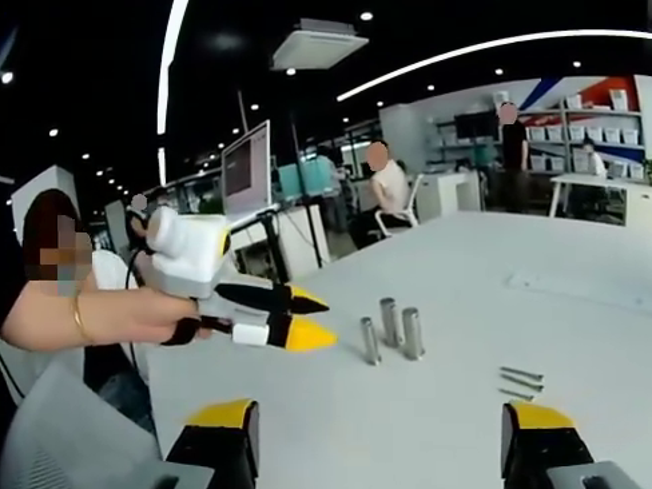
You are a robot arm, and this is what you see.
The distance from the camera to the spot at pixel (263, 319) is 25 centimeters.
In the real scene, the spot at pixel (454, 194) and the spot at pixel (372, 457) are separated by 386 centimeters, point to point.
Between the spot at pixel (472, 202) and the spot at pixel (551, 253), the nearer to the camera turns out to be the spot at pixel (551, 253).
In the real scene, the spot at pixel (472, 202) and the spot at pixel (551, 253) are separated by 358 centimeters, point to point.
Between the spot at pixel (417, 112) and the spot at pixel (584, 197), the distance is 388 centimeters.
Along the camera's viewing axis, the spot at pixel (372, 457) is 19 centimeters out.
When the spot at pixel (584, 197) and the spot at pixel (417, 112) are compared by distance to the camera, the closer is the spot at pixel (584, 197).
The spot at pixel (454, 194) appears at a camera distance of 354 centimeters.
